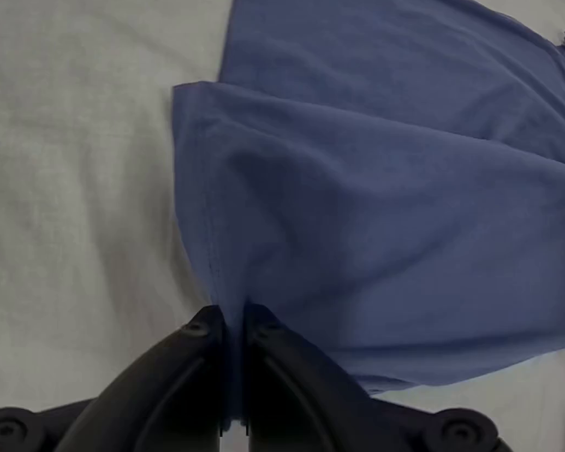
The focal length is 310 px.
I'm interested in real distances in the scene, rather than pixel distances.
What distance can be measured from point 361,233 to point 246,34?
14.4 centimetres

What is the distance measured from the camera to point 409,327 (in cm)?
15.8

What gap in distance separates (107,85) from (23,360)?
16.0cm

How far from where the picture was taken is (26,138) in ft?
0.427

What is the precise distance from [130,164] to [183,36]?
96 millimetres

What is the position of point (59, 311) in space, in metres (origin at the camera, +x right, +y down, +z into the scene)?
(-0.101, 0.045, 0.118)

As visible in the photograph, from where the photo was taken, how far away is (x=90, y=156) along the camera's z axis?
13.7 centimetres

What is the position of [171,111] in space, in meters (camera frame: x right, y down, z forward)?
(-0.060, -0.061, 0.151)

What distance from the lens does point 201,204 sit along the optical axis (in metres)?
0.140

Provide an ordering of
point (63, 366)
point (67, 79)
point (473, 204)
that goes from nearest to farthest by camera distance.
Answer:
point (63, 366) < point (67, 79) < point (473, 204)

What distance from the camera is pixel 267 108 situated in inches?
6.24

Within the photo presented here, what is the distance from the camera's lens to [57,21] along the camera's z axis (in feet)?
0.500

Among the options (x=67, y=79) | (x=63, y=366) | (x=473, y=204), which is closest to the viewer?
(x=63, y=366)

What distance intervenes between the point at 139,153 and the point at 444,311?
18.8 centimetres

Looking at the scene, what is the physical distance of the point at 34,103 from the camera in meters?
0.136

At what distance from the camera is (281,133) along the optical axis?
0.521 feet

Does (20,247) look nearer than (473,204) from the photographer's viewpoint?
Yes

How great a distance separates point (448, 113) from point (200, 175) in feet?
0.567

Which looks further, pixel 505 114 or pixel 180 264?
pixel 505 114

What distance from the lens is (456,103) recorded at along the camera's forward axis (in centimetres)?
19.5

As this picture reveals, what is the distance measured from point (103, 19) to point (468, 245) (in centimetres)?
28.8

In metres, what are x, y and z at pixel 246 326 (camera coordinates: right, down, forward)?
(-0.011, 0.033, 0.099)

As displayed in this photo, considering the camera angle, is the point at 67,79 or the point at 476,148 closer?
the point at 67,79
